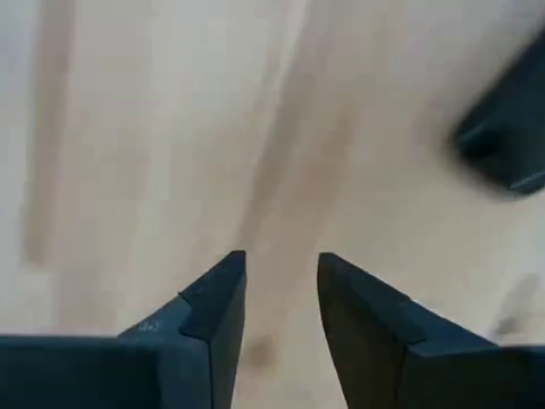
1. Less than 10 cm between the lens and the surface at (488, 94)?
no
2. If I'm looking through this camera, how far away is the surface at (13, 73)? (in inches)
6
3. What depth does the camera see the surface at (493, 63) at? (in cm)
14
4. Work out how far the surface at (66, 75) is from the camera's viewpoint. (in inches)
6
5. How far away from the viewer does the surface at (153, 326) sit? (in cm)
6
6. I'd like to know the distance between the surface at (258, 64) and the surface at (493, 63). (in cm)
9
